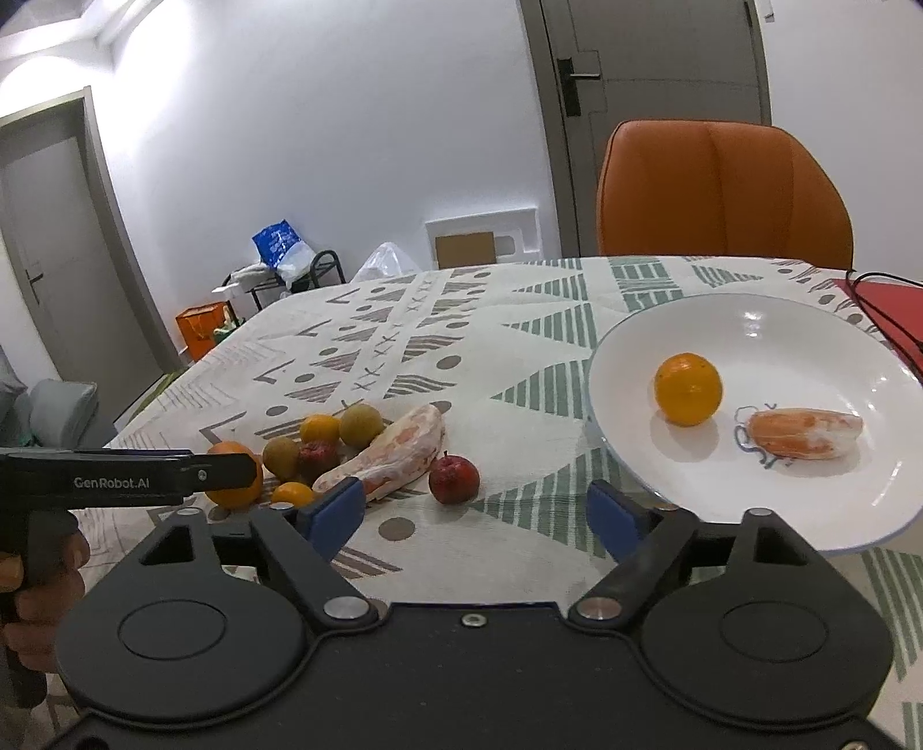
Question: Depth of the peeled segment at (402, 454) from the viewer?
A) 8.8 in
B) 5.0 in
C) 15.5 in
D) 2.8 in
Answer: A

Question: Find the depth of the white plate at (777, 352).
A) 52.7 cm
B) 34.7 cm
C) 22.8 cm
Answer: C

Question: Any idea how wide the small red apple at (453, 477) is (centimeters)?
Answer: 2.5 cm

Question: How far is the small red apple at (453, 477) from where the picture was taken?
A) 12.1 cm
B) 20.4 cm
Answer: B

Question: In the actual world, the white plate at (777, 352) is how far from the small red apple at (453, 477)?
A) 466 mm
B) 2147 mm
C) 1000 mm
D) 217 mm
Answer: D

